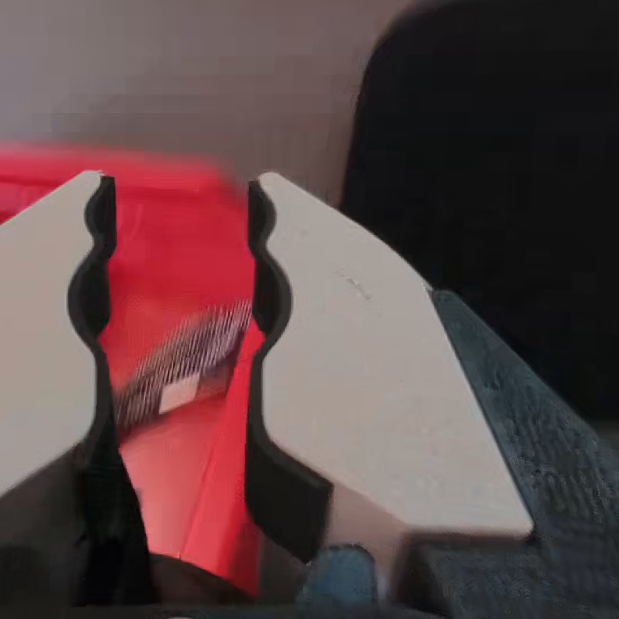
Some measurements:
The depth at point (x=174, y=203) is 188 mm.
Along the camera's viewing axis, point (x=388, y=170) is 254 mm out.
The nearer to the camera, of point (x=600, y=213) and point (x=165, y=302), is point (x=600, y=213).
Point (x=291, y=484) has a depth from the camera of 78 mm.
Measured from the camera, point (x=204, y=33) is 336 mm away.
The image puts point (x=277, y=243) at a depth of 113 mm.
